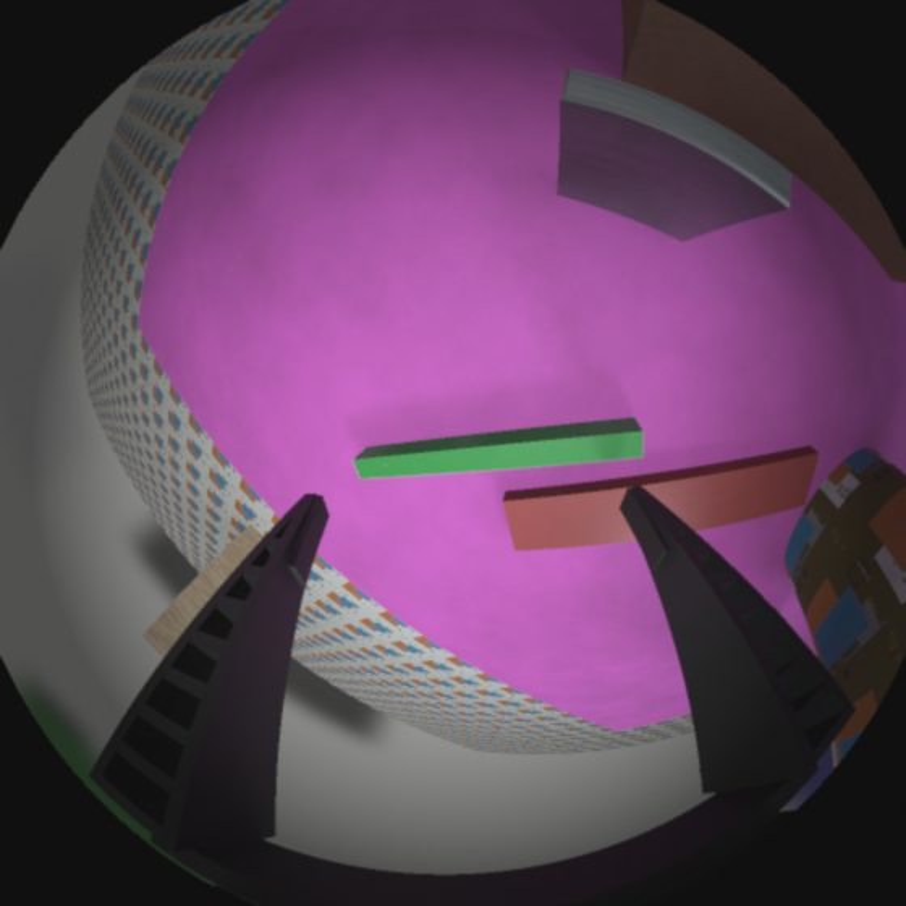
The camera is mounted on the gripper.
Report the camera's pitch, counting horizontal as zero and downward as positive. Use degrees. 57 deg.
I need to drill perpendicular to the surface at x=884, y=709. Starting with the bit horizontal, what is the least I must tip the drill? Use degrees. 1 deg.
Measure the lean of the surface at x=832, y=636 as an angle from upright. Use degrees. 1 deg.
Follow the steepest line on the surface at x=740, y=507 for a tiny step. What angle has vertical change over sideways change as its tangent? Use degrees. 0 deg.
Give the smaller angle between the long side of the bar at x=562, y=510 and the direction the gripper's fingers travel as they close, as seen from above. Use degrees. 17 deg.
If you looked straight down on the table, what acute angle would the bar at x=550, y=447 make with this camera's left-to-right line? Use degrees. 15 deg.
